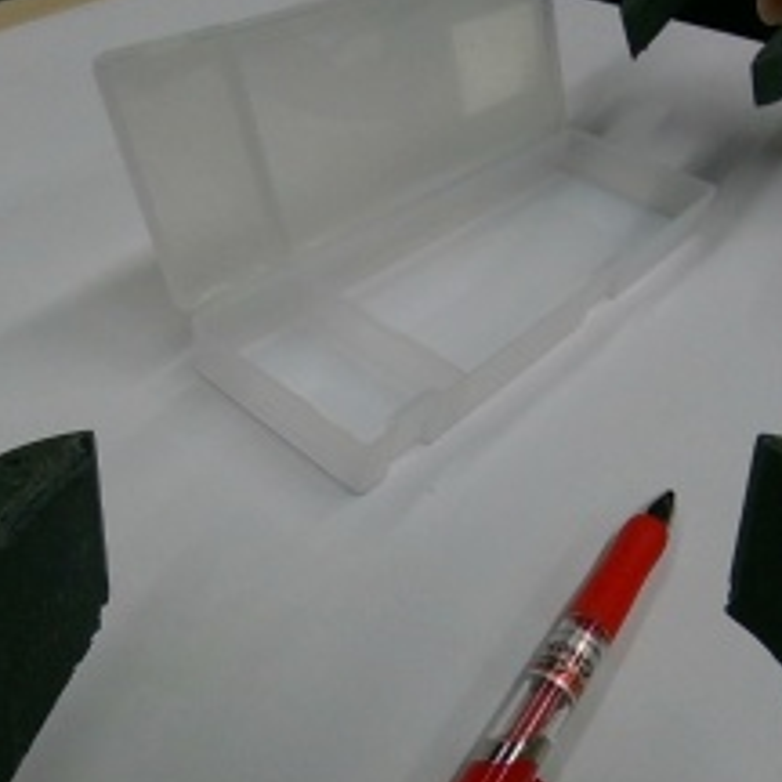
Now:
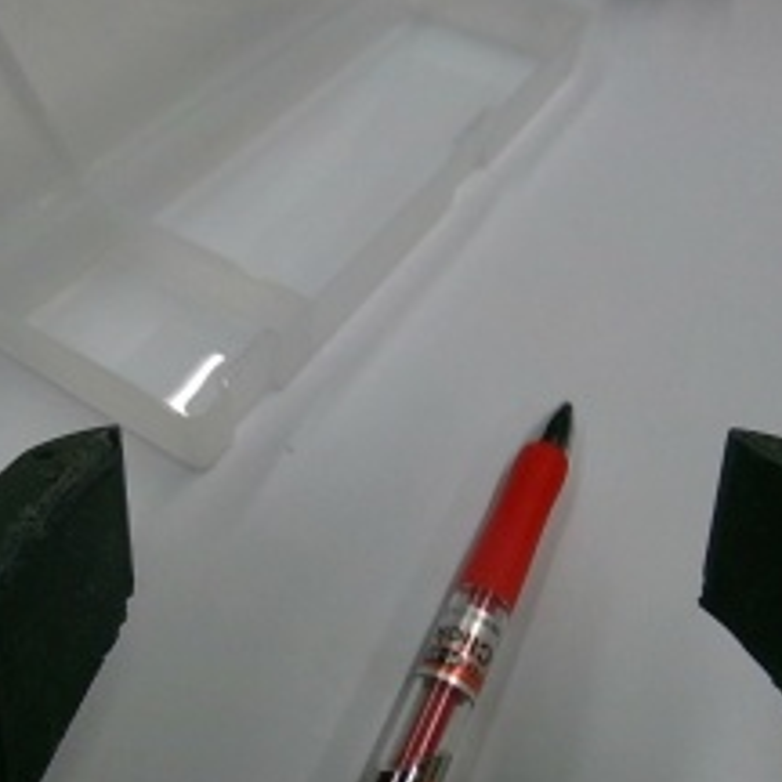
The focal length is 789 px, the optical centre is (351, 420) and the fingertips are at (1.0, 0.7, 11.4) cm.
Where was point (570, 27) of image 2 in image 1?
[697, 195]
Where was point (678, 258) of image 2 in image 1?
[778, 390]
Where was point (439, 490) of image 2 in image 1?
[555, 542]
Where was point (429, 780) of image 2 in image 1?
[532, 755]
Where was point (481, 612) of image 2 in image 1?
[586, 635]
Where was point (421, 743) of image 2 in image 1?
[528, 726]
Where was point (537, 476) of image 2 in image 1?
[641, 540]
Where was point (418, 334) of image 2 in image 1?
[547, 418]
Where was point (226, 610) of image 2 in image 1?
[367, 605]
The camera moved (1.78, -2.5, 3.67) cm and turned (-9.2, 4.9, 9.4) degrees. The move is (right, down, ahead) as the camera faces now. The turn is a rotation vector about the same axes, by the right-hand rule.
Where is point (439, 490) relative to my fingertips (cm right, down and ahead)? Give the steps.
Match in image 1: (555, 542)
Lens distortion: small
Corrected for the turn = (555, 542) rotated by (9.2, -4.9, -9.4) degrees = (490, 385)
Parallax in y = 385 − 490 = -105 px
Pixels from centre = 385 − 420 = -35 px
Depth = (focal length × move down − pixels from centre × move ahead) ÷ parallax = (789 × (-2.5) − (-35) × 3.67) ÷ (-105) = (-1972.5 − (-128.45)) ÷ (-105) = -1844.05 ÷ (-105) = 17.6 cm
Right of the camera = (x − centre x) × depth ÷ focal length = (439 − 351) × 17.6 ÷ 789 = 2.0 cm
Down from the camera = (y − centre y) × depth ÷ focal length = (490 − 420) × 17.6 ÷ 789 = 1.6 cm
Offset = (right, down, depth) − fingertips = (2.0, 1.6, 17.6) − (1.0, 0.7, 11.4) = (1.0, 0.9, 6.2) cm
Between the fingers? no
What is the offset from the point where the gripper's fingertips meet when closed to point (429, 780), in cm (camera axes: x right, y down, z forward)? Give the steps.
Match in image 1: (532, 755)
Lens distortion: small
Corrected for the turn = (532, 755) rotated by (9.2, -4.9, -9.4) degrees = (494, 584)
Parallax in y = 584 − 780 = -196 px
Pixels from centre = 584 − 420 = 164 px
Depth = (focal length × move down − pixels from centre × move ahead) ÷ parallax = (789 × (-2.5) − 164 × 3.67) ÷ (-196) = (-1972.5 − 601.88) ÷ (-196) = -2574.38 ÷ (-196) = 13.1 cm
Right of the camera = (x − centre x) × depth ÷ focal length = (429 − 351) × 13.1 ÷ 789 = 1.3 cm
Down from the camera = (y − centre y) × depth ÷ focal length = (780 − 420) × 13.1 ÷ 789 = 6.0 cm
Offset = (right, down, depth) − fingertips = (1.3, 6.0, 13.1) − (1.0, 0.7, 11.4) = (0.3, 5.3, 1.7) cm
Between the fingers? no
